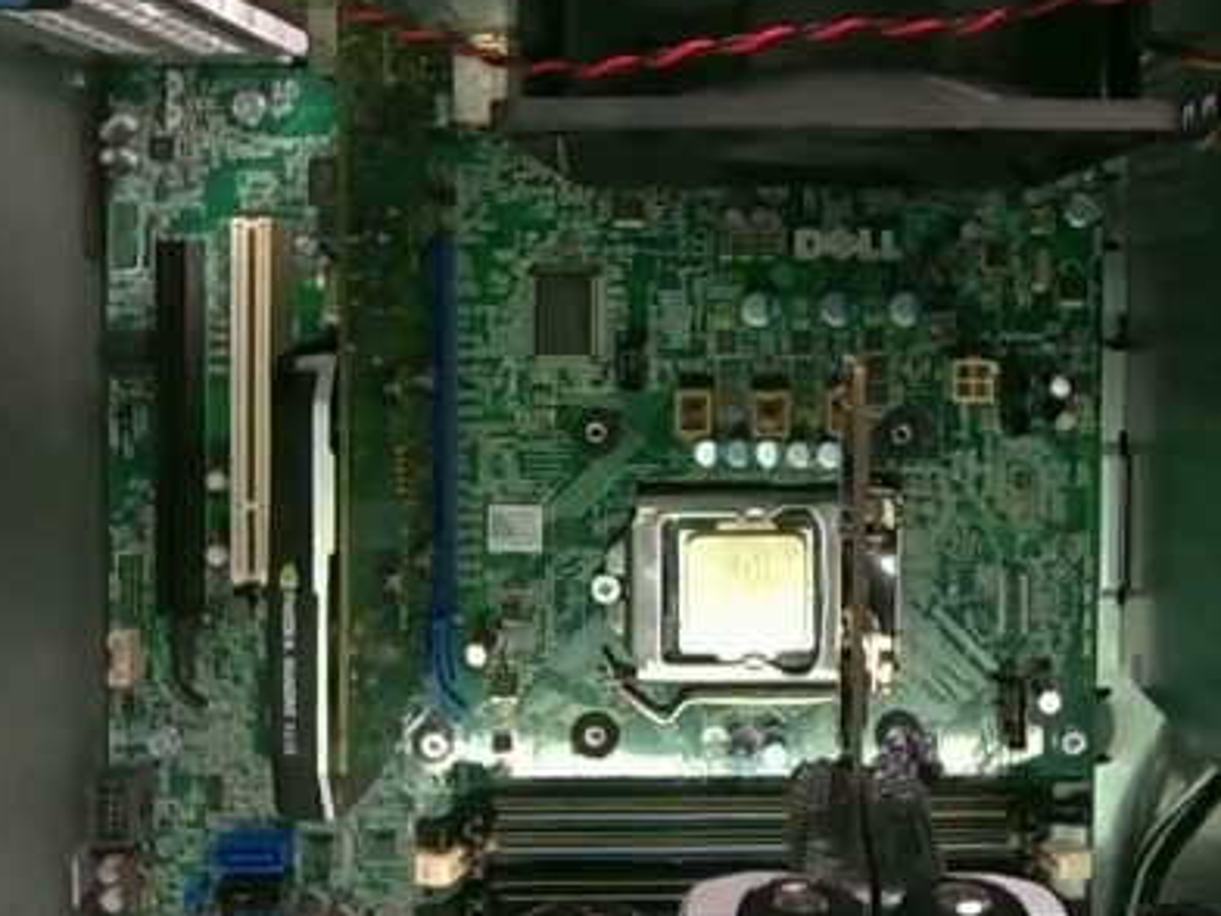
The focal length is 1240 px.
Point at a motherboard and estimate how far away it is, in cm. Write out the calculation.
Pixel: (503, 459)
Edges: (110, 539), (1097, 539)
Size in pixels = 1097 - 110 = 987 px
Physical size ≈ 24.3 cm
Distance from the camera = focal length × physical size / size in pixels = 1240 × 24.3 / 987 = 30.5 cm
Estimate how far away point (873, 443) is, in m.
0.305
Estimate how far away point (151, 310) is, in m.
0.299
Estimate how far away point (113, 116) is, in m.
0.299
